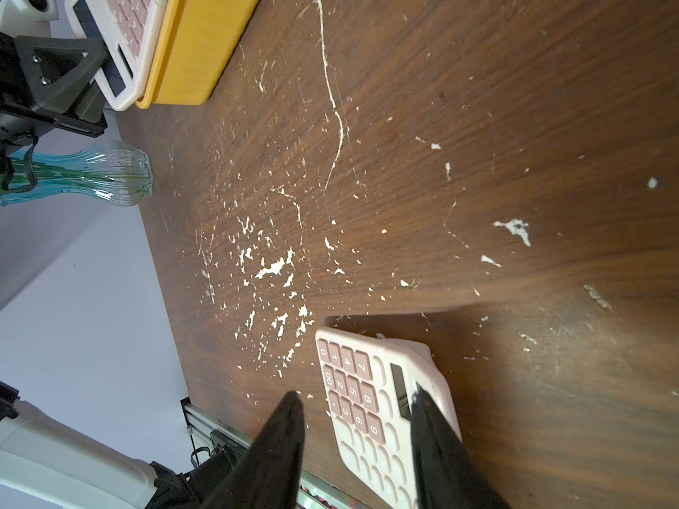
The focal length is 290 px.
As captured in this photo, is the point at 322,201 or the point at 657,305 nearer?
the point at 657,305

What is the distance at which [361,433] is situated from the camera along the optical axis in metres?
0.220

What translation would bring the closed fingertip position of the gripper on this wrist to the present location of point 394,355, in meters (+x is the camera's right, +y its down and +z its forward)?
(0.029, 0.008, 0.076)

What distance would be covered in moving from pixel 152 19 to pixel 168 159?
0.284m

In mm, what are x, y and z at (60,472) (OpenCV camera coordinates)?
(-308, 225, 335)

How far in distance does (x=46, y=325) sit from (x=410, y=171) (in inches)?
31.16

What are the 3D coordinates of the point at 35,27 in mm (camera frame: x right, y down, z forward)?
(-289, -202, 282)

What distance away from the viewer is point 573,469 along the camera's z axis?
137 millimetres

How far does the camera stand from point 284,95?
0.763ft

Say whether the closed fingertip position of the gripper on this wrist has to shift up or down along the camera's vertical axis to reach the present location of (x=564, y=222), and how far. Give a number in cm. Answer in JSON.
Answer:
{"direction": "up", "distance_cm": 6.2}

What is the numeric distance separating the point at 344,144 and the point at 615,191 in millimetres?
148

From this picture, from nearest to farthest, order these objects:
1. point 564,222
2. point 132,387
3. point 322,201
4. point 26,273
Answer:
point 564,222 → point 322,201 → point 26,273 → point 132,387

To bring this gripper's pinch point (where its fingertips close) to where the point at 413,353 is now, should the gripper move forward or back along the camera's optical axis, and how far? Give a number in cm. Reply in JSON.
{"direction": "forward", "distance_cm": 6.5}

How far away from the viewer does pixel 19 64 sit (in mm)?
274

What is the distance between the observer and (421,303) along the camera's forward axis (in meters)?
0.181

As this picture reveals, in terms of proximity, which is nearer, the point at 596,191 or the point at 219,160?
the point at 596,191

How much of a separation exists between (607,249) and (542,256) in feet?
0.075

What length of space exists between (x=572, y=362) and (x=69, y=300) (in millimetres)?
845

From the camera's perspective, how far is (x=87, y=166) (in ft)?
1.604

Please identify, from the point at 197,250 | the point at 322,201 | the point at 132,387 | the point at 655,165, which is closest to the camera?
the point at 655,165

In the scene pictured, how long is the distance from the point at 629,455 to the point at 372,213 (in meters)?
0.167

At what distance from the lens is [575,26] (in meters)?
0.105

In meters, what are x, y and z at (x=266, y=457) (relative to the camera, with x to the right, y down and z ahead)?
(-0.018, 0.047, 0.072)

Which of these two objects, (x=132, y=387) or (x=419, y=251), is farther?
(x=132, y=387)

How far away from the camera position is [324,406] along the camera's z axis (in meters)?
0.288

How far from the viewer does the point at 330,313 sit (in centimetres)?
25.0

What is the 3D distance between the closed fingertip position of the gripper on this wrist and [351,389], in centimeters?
12.9
